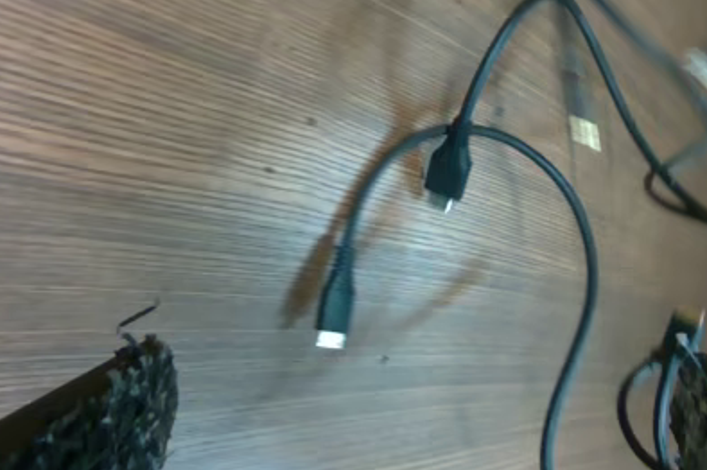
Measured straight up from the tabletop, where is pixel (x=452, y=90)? Approx. 0 mm.
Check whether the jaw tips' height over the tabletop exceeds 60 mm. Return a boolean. True.
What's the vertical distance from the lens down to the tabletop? Approx. 207 mm.
